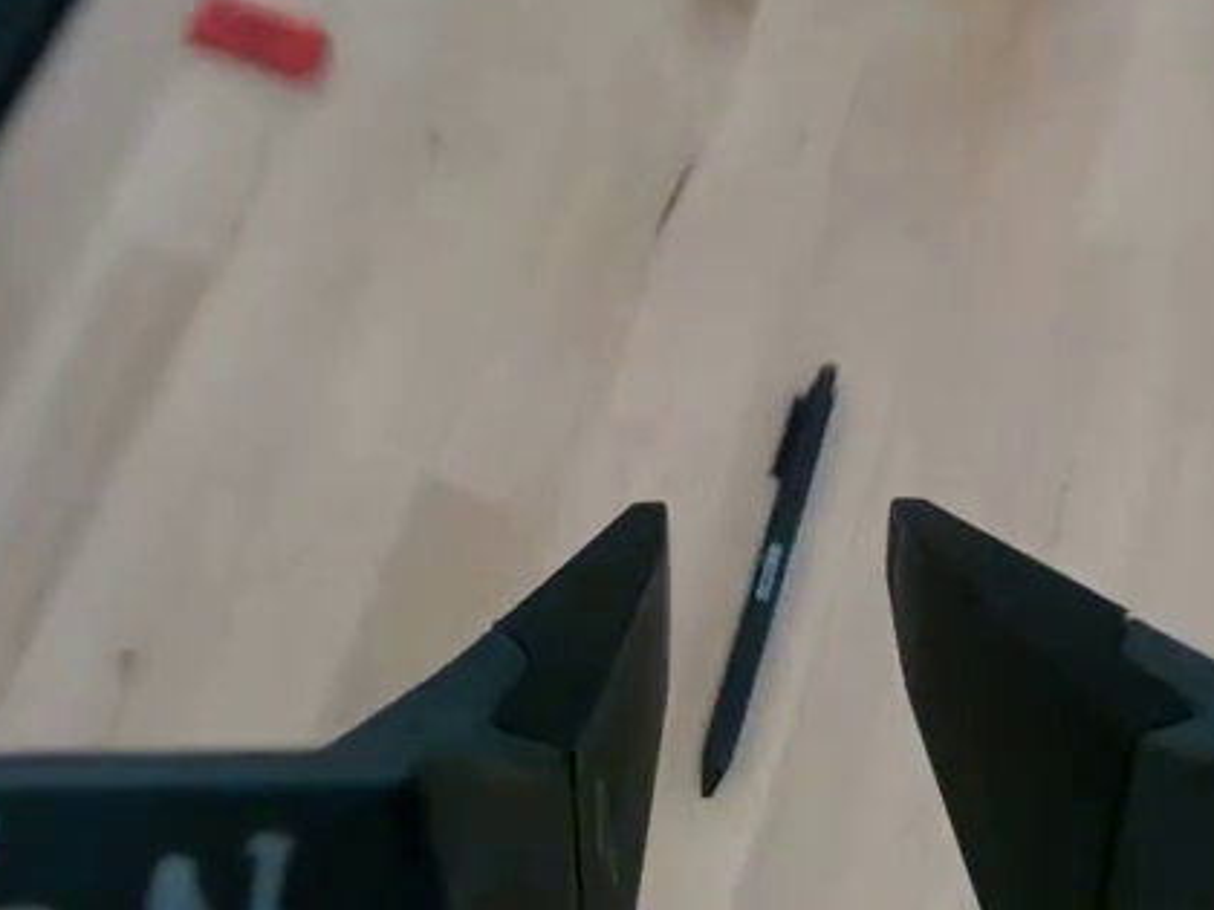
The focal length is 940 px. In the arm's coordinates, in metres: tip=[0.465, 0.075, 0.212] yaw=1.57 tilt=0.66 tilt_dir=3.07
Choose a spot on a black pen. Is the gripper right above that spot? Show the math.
Black pen: pixel (802, 440)
Going straight down, the gripper lands at: (700, 634)
Gap right in the image ≈ 0.035 m
Gap up in the image ≈ 0.064 m
Image right, in the arm's axes = (cos(yaw), sin(yaw)) = (cos(1.57), sin(1.57)) = (0.001, 1.000)
Image up, in the arm's axes = (-sin(yaw), cos(yaw)) = (-1.000, 0.001)
Move = gap right * image right + gap up * image up = 0.035 * (0.001, 1.000) + 0.064 * (-1.000, 0.001) = (-0.064, 0.035) m
New position = tip + move = (0.465, 0.075) + (-0.064, 0.035) = (0.401, 0.110) m
Distance to move = sqrt((-0.064)^2 + 0.035^2) = 0.073 m
Lined up (within 0.02 m)? 0.073 >= 0.02, so no
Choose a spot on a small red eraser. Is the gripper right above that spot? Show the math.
Small red eraser: pixel (244, 30)
Going straight down, the gripper lands at: (700, 634)
Gap right in the image ≈ -0.168 m
Gap up in the image ≈ 0.213 m
Image right, in the arm's axes = (cos(yaw), sin(yaw)) = (cos(1.57), sin(1.57)) = (0.001, 1.000)
Image up, in the arm's axes = (-sin(yaw), cos(yaw)) = (-1.000, 0.001)
Move = gap right * image right + gap up * image up = -0.168 * (0.001, 1.000) + 0.213 * (-1.000, 0.001) = (-0.213, -0.168) m
New position = tip + move = (0.465, 0.075) + (-0.213, -0.168) = (0.252, -0.093) m
Distance to move = sqrt((-0.213)^2 + (-0.168)^2) = 0.271 m
Lined up (within 0.02 m)? 0.271 >= 0.02, so no
